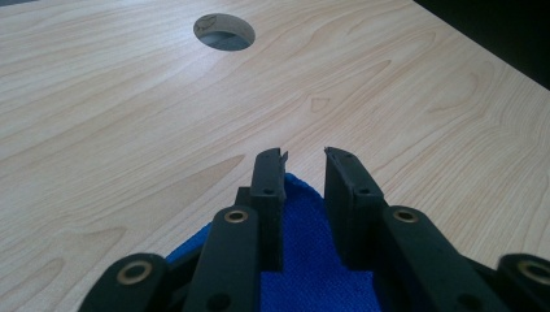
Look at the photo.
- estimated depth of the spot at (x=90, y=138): 15.3 cm
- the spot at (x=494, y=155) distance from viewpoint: 21.8 cm
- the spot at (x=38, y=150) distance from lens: 14.3 cm
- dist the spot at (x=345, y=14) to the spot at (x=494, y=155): 18.8 cm
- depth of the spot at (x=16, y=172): 13.5 cm
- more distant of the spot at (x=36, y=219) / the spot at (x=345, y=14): The spot at (x=345, y=14)
